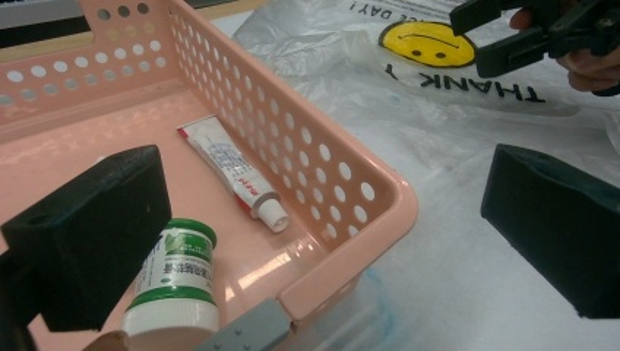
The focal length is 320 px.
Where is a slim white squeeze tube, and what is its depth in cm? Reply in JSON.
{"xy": [203, 132], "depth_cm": 24.6}
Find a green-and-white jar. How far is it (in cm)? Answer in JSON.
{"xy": [171, 321], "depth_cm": 12.8}
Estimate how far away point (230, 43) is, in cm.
20.0
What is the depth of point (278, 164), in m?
0.203
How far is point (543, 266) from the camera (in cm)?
6.8
